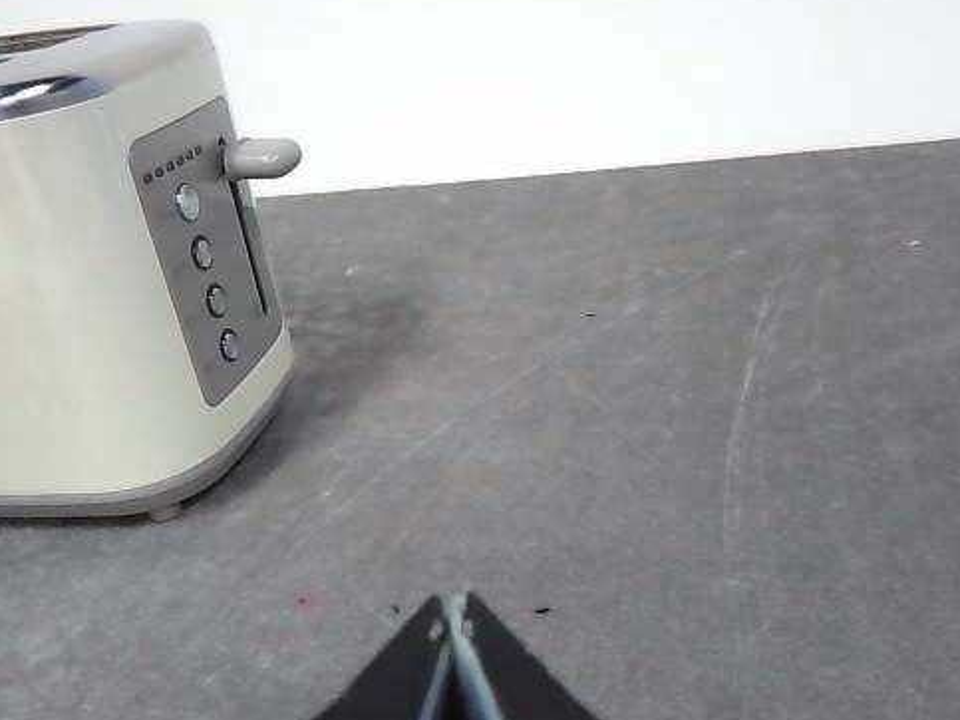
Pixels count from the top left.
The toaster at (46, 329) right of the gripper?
no
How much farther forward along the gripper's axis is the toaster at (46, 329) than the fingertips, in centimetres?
about 22 cm
